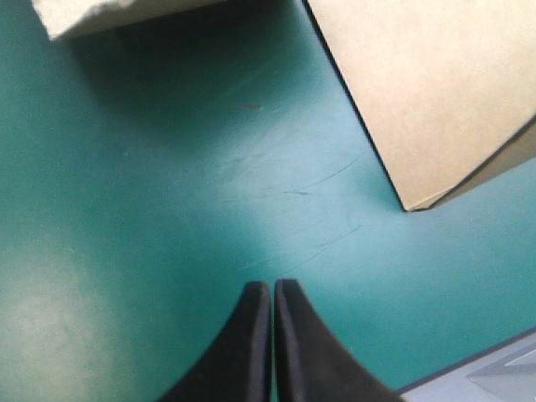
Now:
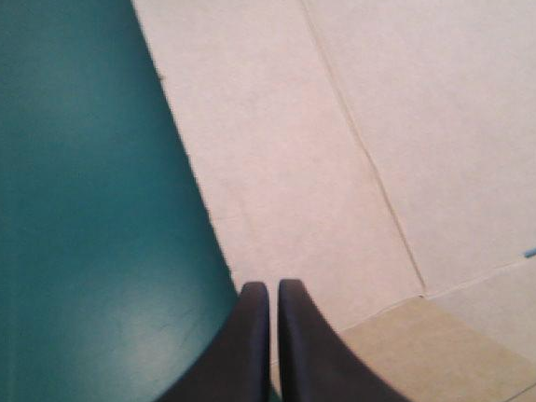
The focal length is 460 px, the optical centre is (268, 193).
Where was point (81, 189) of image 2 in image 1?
out of view
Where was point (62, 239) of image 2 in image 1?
out of view
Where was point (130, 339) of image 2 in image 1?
out of view
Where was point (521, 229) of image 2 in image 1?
out of view
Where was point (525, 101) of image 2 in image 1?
out of view
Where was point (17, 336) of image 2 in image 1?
out of view
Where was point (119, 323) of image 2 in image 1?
out of view
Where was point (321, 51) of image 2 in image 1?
out of view
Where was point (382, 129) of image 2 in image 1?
out of view
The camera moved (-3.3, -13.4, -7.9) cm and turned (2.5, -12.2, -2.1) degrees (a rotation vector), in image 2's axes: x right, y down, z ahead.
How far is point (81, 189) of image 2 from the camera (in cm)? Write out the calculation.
In image 1: out of view, so can't triangulate
Estimated depth ≈ 30.1 cm
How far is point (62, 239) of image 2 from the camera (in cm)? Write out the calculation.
In image 1: out of view, so can't triangulate
Estimated depth ≈ 29.9 cm
